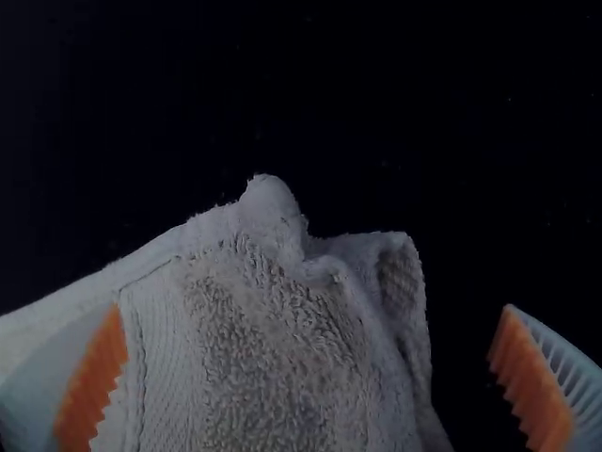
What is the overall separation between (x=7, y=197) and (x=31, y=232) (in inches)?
1.74

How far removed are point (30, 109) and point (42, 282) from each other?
107 mm

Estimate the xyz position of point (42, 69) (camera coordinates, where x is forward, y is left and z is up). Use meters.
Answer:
(0.252, 0.156, 0.098)

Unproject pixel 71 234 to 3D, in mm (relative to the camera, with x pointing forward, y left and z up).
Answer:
(205, 103, 1)

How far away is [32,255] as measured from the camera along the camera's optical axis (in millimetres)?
222

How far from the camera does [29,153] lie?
0.789 ft

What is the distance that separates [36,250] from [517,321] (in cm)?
21.3

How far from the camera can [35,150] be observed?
238 millimetres

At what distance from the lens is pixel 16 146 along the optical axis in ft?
0.828

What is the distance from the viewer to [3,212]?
9.73 inches

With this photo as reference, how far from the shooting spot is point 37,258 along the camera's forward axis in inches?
8.64

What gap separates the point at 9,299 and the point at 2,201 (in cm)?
6.0

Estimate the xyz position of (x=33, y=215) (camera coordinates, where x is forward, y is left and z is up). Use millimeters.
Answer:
(227, 138, 10)

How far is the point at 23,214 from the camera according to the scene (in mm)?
233

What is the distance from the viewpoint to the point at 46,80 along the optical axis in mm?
246

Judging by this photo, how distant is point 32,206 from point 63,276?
5.2cm

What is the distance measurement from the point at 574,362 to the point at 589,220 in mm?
35

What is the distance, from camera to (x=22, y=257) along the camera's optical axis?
22.8 cm
